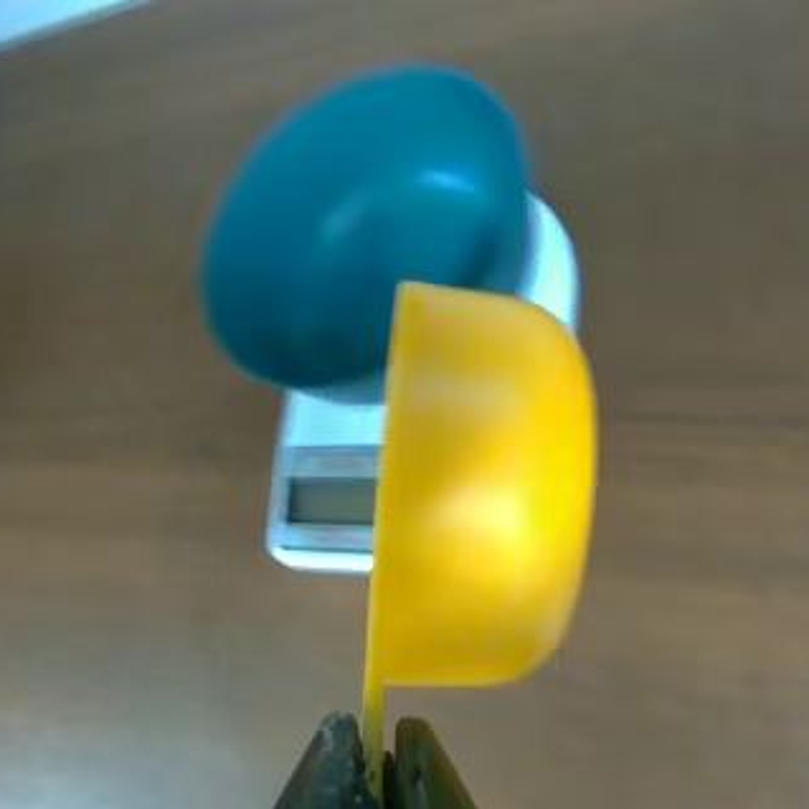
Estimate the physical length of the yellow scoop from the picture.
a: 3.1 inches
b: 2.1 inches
b
